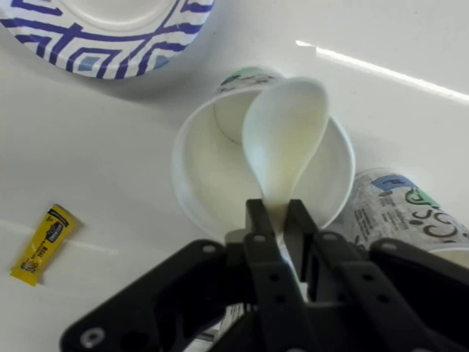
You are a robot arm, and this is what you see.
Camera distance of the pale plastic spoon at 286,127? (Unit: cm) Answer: 15.1 centimetres
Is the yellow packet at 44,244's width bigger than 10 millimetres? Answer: yep
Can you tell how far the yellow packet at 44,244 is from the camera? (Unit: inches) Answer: 13.4 inches
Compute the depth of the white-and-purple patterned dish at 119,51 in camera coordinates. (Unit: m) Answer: 0.234 metres
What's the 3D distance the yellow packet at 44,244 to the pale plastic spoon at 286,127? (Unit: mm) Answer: 282 millimetres
